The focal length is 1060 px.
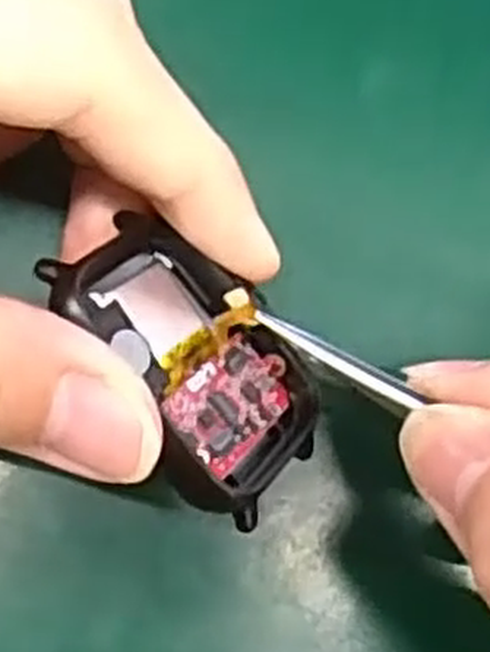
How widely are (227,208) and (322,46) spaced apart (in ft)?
0.17

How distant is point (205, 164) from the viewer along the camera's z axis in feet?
0.52

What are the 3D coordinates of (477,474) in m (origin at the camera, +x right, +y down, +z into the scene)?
(0.033, 0.022, 0.154)

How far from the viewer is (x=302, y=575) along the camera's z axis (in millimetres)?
186

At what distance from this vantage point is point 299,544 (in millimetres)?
187

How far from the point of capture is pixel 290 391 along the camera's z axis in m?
0.18

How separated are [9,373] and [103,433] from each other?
1.5 centimetres

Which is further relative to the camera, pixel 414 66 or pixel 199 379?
pixel 414 66

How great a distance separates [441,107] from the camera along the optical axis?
8.03 inches

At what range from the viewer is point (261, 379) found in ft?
0.57

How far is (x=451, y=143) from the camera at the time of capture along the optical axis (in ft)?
0.67

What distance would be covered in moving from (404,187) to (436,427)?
2.19 inches

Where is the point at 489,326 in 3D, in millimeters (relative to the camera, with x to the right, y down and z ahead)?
(44, 0, 199)

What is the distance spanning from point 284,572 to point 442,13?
0.353ft

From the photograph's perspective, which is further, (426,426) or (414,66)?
(414,66)

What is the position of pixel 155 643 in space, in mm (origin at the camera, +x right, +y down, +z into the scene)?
(-15, 56, 181)

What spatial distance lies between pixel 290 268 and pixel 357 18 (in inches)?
1.93

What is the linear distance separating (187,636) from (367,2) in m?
0.12

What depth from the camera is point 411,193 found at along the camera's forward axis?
0.20m

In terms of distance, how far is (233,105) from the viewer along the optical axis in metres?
0.20
